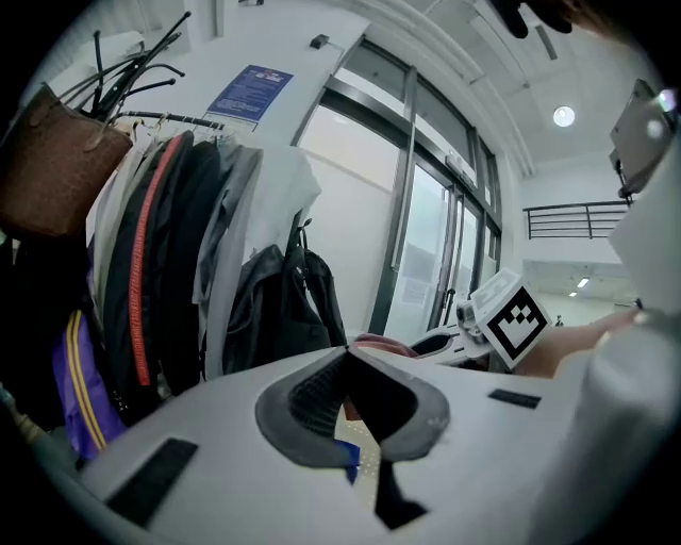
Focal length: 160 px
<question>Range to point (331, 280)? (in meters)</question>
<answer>approx. 0.61 m</answer>
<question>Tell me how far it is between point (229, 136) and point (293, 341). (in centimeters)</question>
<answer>approx. 66 cm</answer>
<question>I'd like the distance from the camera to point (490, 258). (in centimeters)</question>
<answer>approx. 213 cm</answer>
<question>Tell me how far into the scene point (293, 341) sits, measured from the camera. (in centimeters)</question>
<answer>approx. 37 cm</answer>
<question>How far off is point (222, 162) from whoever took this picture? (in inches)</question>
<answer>approx. 13 in</answer>
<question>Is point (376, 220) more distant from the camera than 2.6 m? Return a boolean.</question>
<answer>false</answer>
